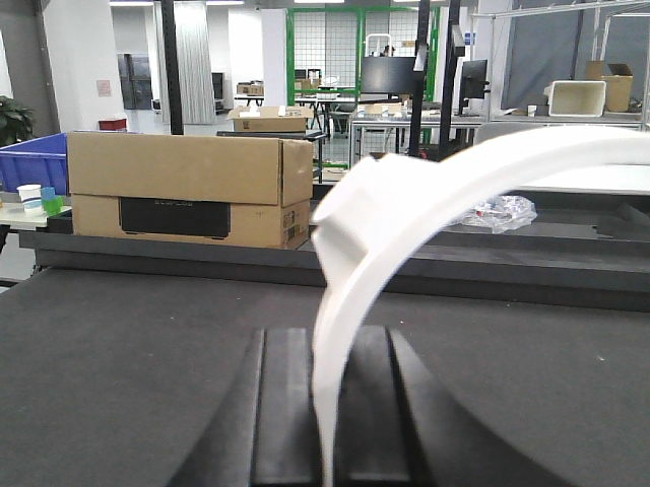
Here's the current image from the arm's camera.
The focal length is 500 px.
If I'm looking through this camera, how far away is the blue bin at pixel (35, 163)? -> 193.6 centimetres
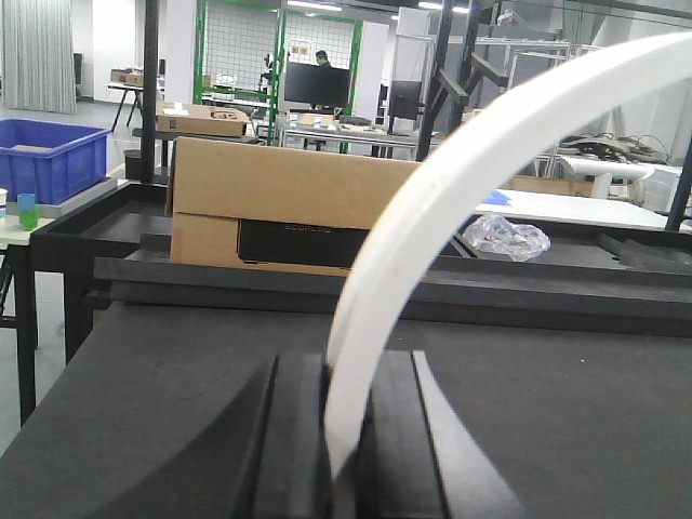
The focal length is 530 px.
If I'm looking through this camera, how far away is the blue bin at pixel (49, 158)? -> 161.5 centimetres
